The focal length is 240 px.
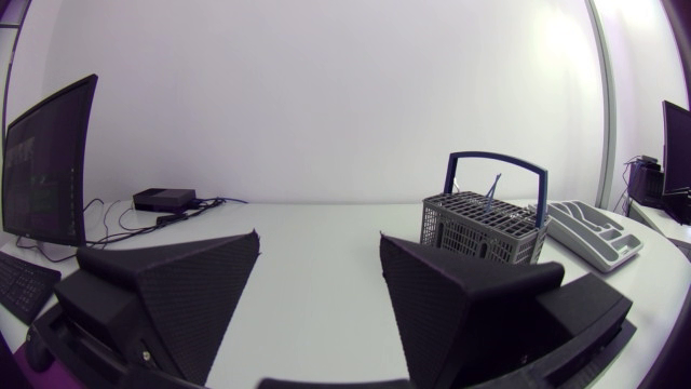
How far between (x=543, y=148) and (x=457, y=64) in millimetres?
540

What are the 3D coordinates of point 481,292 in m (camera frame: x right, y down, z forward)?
(0.025, 0.020, 0.033)

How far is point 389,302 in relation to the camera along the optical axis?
330mm

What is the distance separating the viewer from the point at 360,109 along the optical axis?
751 millimetres

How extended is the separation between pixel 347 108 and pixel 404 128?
0.639 ft

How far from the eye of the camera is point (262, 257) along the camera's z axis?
18.25 inches

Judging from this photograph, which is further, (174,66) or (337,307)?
(174,66)

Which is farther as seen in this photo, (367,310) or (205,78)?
(205,78)

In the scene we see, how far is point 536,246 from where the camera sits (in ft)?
0.876

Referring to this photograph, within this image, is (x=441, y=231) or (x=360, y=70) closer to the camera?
(x=441, y=231)

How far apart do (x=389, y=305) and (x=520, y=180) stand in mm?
839

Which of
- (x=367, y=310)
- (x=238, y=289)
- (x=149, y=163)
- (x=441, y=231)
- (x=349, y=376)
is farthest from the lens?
(x=149, y=163)

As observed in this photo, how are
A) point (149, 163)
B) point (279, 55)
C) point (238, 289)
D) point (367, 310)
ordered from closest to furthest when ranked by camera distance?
1. point (238, 289)
2. point (367, 310)
3. point (279, 55)
4. point (149, 163)

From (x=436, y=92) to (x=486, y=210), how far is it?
51.3 centimetres

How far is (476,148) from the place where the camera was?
2.522 ft

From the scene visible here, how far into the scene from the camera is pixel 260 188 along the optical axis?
2.656 ft

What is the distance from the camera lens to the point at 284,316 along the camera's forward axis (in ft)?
0.985

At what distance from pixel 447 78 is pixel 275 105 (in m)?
0.582

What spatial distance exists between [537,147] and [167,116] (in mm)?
1485

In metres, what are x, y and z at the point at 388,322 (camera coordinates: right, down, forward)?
(0.072, 0.199, 0.286)

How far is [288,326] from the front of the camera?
0.916 feet

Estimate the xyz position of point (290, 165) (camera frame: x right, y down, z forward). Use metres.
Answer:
(-0.145, -0.034, 0.792)

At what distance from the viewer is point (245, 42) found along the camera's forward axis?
707mm
